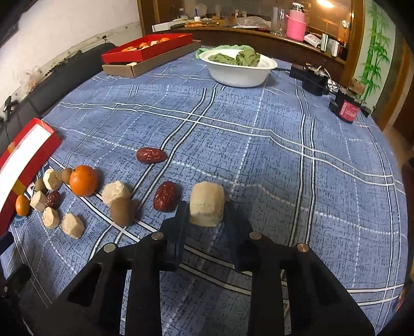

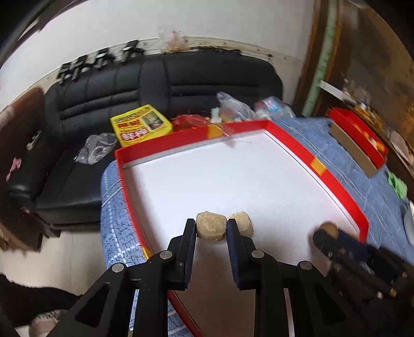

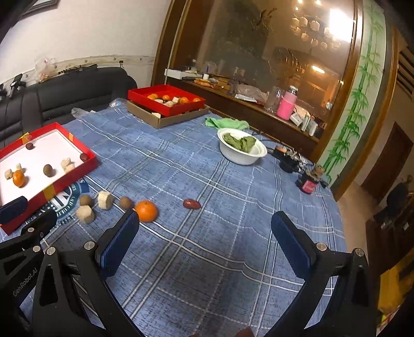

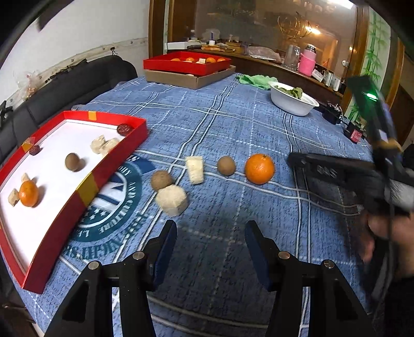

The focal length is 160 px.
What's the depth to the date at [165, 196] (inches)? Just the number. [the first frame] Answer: 4.9
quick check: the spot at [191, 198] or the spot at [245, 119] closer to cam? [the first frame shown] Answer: spot at [191, 198]
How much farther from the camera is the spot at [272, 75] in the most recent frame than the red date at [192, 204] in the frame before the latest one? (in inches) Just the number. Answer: 14.3
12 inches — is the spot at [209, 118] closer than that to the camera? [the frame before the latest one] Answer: no
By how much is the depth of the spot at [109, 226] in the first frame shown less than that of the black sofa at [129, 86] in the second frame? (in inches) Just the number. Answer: 24.6
